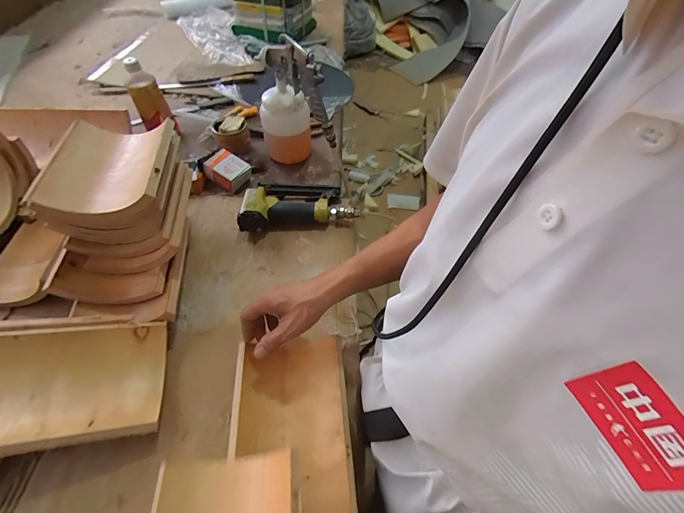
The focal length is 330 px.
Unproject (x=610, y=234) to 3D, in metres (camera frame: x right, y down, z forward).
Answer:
(0.117, -0.010, 0.145)

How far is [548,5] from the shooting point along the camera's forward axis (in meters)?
0.216

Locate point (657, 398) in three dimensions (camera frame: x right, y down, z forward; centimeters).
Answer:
(13.1, 5.9, 13.8)

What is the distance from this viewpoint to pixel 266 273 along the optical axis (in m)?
0.581

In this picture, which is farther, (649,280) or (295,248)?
(295,248)

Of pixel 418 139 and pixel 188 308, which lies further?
pixel 418 139

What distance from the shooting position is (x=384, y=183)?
185.5 centimetres

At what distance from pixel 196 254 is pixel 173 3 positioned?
1247 millimetres

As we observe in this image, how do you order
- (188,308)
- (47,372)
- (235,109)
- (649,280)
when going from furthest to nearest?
(235,109)
(188,308)
(47,372)
(649,280)

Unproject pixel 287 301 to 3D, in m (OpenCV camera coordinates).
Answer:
(-0.068, 0.055, 0.411)

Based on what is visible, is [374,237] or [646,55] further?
[374,237]

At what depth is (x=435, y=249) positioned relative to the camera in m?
0.259

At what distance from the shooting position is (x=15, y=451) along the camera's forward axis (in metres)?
0.359

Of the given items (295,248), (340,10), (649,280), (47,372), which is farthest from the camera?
(340,10)

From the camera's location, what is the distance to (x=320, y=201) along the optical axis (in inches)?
25.80

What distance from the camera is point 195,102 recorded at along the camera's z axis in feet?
3.003

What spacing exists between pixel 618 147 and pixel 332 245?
50.7cm

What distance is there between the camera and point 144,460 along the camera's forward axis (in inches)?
16.43

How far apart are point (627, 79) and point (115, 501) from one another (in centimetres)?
58.4

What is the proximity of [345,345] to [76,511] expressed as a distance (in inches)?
14.73

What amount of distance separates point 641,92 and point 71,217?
56.3 cm

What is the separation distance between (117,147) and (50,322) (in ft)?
0.884

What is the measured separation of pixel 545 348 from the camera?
0.555ft
